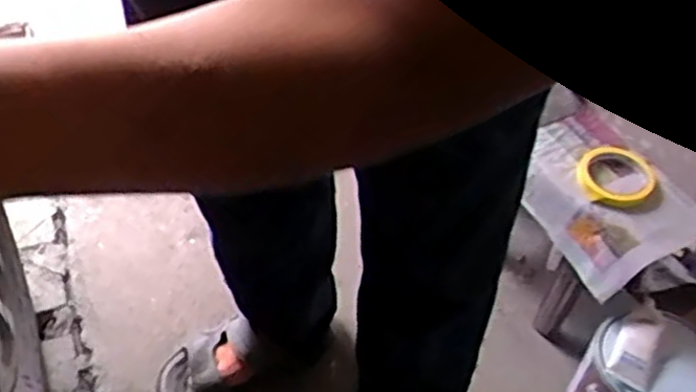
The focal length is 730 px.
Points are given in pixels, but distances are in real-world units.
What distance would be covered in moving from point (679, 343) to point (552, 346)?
20.5 centimetres

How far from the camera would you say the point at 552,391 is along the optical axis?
1061mm

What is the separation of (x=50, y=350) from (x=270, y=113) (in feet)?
3.34

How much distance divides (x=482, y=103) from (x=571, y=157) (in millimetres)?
760

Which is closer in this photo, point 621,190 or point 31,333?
point 621,190

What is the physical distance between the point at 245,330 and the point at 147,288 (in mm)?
240

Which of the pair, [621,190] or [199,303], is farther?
[199,303]

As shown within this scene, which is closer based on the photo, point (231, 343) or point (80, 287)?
point (231, 343)

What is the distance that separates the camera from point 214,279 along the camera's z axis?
1.20 m

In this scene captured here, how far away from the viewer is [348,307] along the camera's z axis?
1.14 m

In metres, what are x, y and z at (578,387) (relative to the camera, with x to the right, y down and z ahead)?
(0.306, 0.255, 0.978)

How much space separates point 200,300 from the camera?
1.19m

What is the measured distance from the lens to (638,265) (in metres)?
0.92

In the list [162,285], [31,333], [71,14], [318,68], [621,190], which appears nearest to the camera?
[318,68]

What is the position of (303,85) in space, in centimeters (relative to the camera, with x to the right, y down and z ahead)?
(-1.8, -4.6, 30.5)

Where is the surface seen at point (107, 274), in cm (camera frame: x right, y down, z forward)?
(-39.7, 12.9, 121.4)

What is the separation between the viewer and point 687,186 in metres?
1.14

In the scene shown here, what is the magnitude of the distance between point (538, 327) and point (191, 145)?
926 millimetres

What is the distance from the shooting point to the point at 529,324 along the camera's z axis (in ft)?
3.71

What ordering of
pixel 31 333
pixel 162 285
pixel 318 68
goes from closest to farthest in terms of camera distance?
pixel 318 68 → pixel 31 333 → pixel 162 285

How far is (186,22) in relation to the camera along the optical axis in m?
0.31

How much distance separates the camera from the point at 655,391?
89.7 cm

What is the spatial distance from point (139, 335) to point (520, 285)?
0.61 meters
